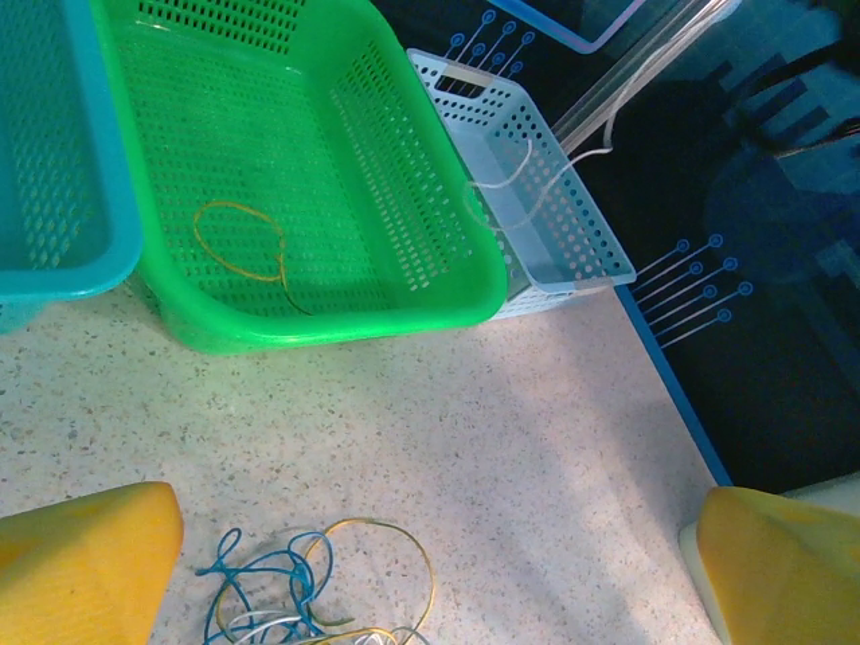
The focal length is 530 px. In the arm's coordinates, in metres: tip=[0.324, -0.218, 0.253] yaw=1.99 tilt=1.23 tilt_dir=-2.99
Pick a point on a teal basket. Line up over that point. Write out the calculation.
Teal basket: pixel (54, 161)
Spot straight below the gripper: (136, 643)
Offset right in the picture ≈ -0.123 m
Offset up in the picture ≈ 0.198 m
Picture right, in the arm's axes = (cos(yaw), sin(yaw)) = (cos(1.99), sin(1.99)) = (-0.407, 0.913)
Picture up, in the arm's axes = (-sin(yaw), cos(yaw)) = (-0.913, -0.407)
Move = offset right × picture right + offset up × picture up = -0.123 × (-0.407, 0.913) + 0.198 × (-0.913, -0.407) = (-0.131, -0.193) m
Target = tip + move = (0.324, -0.218) + (-0.131, -0.193) = (0.193, -0.411) m
Distance to move = √((-0.131)² + (-0.193)²) = 0.233 m
Lined up to begin with (within 0.02 m)? 0.233 ≥ 0.02, so no
